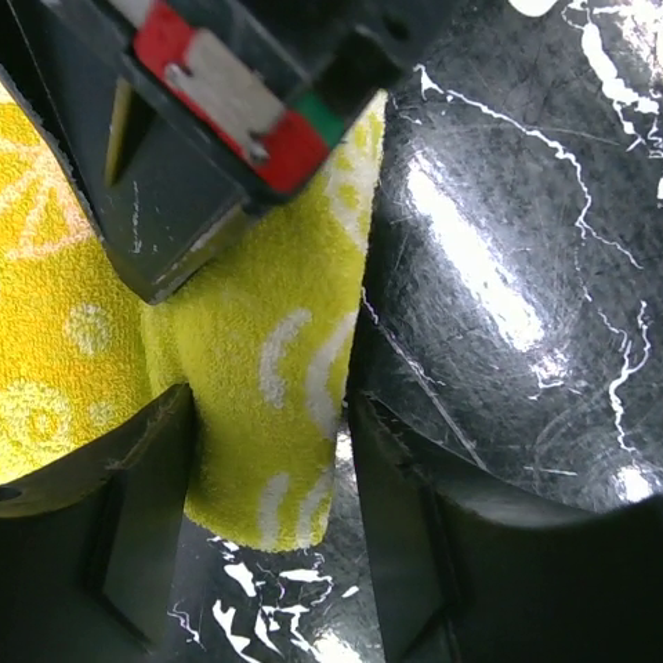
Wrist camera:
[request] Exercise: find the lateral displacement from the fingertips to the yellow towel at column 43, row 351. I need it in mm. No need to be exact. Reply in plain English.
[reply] Close to 60 millimeters left.
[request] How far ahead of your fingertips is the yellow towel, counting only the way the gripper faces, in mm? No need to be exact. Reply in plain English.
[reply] Close to 6 millimeters.
